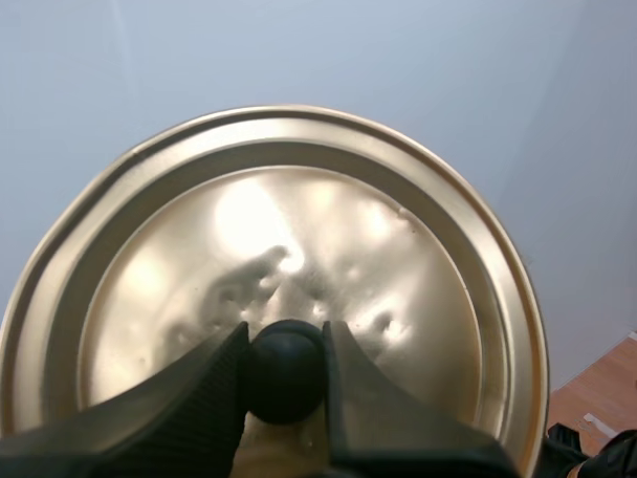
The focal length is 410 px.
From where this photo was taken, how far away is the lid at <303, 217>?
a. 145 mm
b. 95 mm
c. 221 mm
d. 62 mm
a
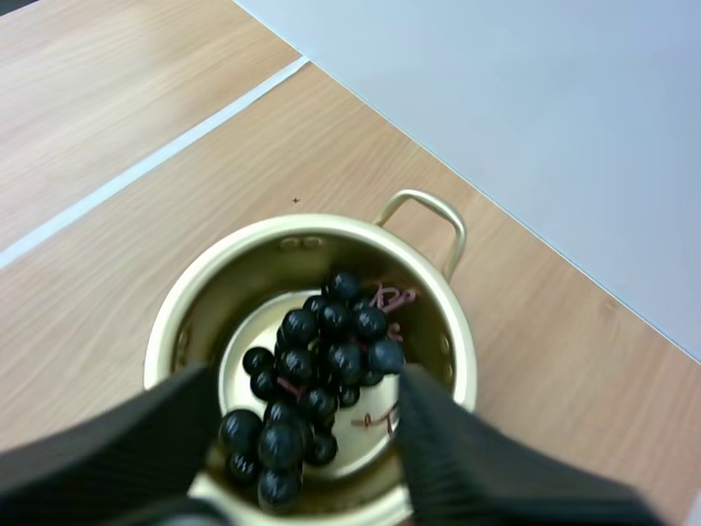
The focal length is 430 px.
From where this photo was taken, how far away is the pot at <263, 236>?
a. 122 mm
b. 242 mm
b
